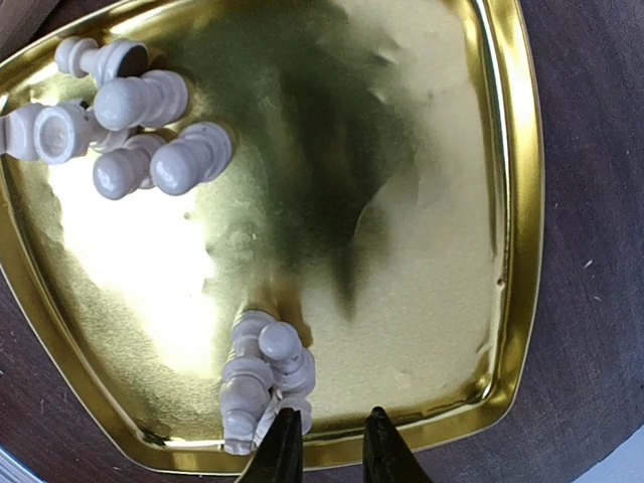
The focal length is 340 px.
distance between the gold tray seen at [423, 200] and the point at [314, 56] = 51mm
viewer distance to the point at [293, 154] = 91mm
camera range to the gold tray seen at [423, 200] = 98mm
the point at [314, 56] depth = 82mm
closest between the point at [93, 453] and the point at [343, 93] = The point at [343, 93]
est. distance the point at [556, 364] to the point at [343, 93] = 157mm
